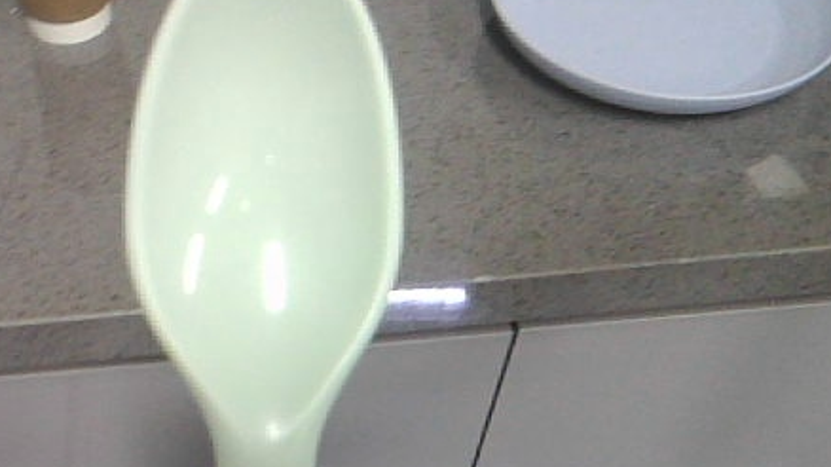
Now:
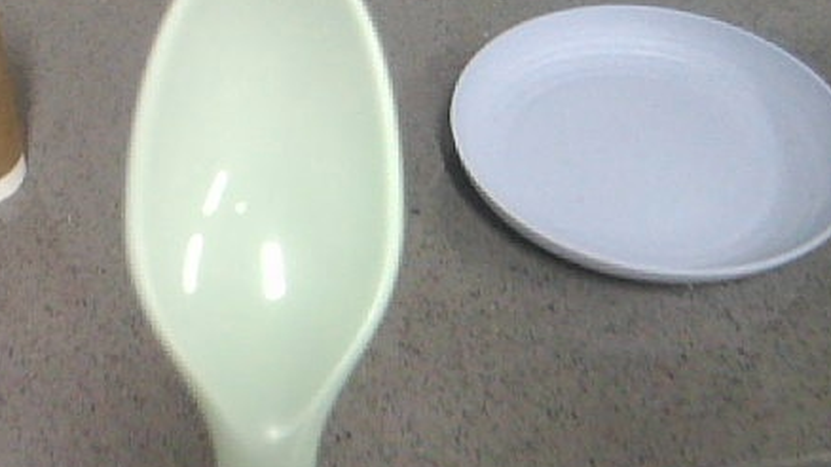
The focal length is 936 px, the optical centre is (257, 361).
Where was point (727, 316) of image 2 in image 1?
[720, 145]
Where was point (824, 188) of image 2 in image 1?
[814, 43]
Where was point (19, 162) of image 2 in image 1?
[106, 8]
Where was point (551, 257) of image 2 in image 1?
[568, 95]
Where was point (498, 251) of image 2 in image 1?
[521, 90]
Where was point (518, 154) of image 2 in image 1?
[546, 13]
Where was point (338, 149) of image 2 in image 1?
moved
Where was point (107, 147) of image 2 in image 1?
hidden
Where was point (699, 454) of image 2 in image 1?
[683, 246]
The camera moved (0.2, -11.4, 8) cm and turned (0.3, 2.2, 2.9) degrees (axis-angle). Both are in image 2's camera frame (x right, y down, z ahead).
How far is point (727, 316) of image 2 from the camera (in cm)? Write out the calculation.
Match in image 1: (720, 145)
Lens distortion: small
Corrected for the turn = (720, 145) rotated by (-0.3, -2.2, -2.9) degrees = (664, 132)
Shift in y = 132 − 316 = -184 px
Pixels from centre = 132 − 361 = -229 px
Depth = (focal length × move down − pixels from centre × move ahead) / shift = (936 × (-11.4) − (-229) × 8) / (-184) = (-10670.4 − (-1832)) / (-184) = -8838.4 / (-184) = 48.0 cm
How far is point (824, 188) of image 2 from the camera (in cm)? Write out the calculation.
Match in image 1: (814, 43)
Lens distortion: small
Corrected for the turn = (814, 43) rotated by (-0.3, -2.2, -2.9) degrees = (749, 29)
Shift in y = 29 − 188 = -159 px
Pixels from centre = 29 − 361 = -332 px
Depth = (focal length × move down − pixels from centre × move ahead) / shift = (936 × (-11.4) − (-332) × 8) / (-159) = (-10670.4 − (-2656)) / (-159) = -8014.4 / (-159) = 50.4 cm
